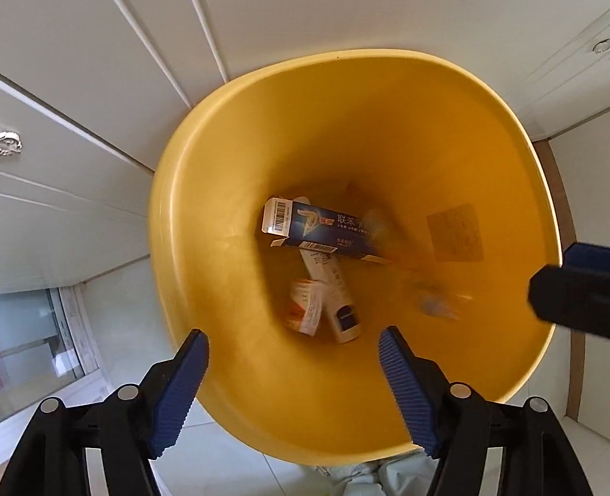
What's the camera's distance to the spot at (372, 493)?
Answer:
45.0 cm.
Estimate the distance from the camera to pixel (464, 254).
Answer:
23.0 cm.
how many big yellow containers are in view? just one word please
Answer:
one
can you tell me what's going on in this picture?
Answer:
a gripper with black fingers is held above a yellow bin that has a few small packages at the bottom, with white panels and a pale tiled floor around it.
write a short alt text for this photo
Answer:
a top-down view into a yellow bin with a dark blue box, a white tube and other small items inside, with black gripper parts at the edges.
